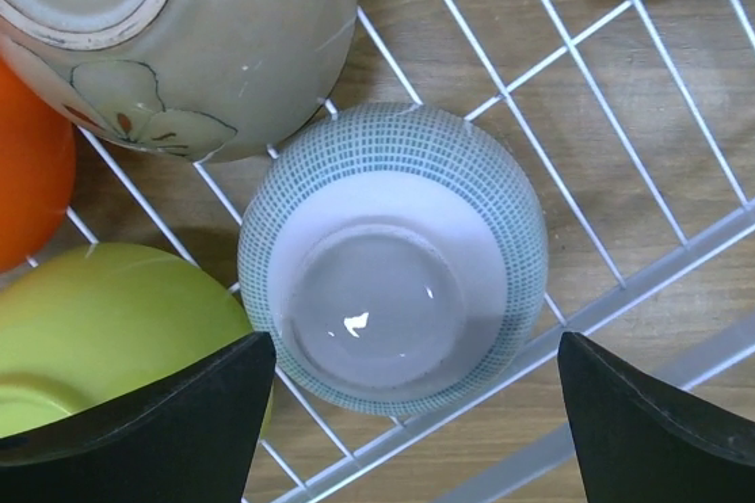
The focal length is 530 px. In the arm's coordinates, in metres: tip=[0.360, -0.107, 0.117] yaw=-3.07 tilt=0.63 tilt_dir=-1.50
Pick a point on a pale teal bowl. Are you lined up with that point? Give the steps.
Pale teal bowl: pixel (393, 258)
Where the gripper would land if lowered straight down: (414, 344)
Offset right in the image ≈ -0.005 m
Offset up in the image ≈ 0.025 m
Image right, in the arm's axes = (cos(yaw), sin(yaw)) = (cos(-3.07), sin(-3.07)) = (-0.997, -0.072)
Image up, in the arm's axes = (-sin(yaw), cos(yaw)) = (0.072, -0.997)
Move = offset right × image right + offset up × image up = -0.005 × (-0.997, -0.072) + 0.025 × (0.072, -0.997) = (0.007, -0.025) m
New position = tip + move = (0.360, -0.107) + (0.007, -0.025) = (0.367, -0.132) m
Length of the move = √(0.007² + (-0.025)²) = 0.026 m
Lined up (within 0.02 m)? 0.026 ≥ 0.02, so no
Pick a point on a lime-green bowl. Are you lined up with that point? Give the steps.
Lime-green bowl: pixel (109, 339)
Where the gripper would land if lowered straight down: (414, 344)
Offset right in the image ≈ -0.097 m
Offset up in the image ≈ -0.004 m
Image right, in the arm's axes = (cos(yaw), sin(yaw)) = (cos(-3.07), sin(-3.07)) = (-0.997, -0.072)
Image up, in the arm's axes = (-sin(yaw), cos(yaw)) = (0.072, -0.997)
Move = offset right × image right + offset up × image up = -0.097 × (-0.997, -0.072) + (-0.004) × (0.072, -0.997) = (0.096, 0.011) m
New position = tip + move = (0.360, -0.107) + (0.096, 0.011) = (0.456, -0.096) m
Length of the move = √(0.096² + 0.011²) = 0.097 m
Lined up (within 0.02 m)? 0.097 ≥ 0.02, so no
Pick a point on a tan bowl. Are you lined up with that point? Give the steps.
Tan bowl: pixel (203, 41)
Where the gripper would land if lowered straight down: (414, 344)
Offset right in the image ≈ -0.051 m
Offset up in the image ≈ 0.080 m
Image right, in the arm's axes = (cos(yaw), sin(yaw)) = (cos(-3.07), sin(-3.07)) = (-0.997, -0.072)
Image up, in the arm's axes = (-sin(yaw), cos(yaw)) = (0.072, -0.997)
Move = offset right × image right + offset up × image up = -0.051 × (-0.997, -0.072) + 0.080 × (0.072, -0.997) = (0.057, -0.076) m
New position = tip + move = (0.360, -0.107) + (0.057, -0.076) = (0.417, -0.183) m
Length of the move = √(0.057² + (-0.076)²) = 0.095 m
Lined up (within 0.02 m)? 0.095 ≥ 0.02, so no
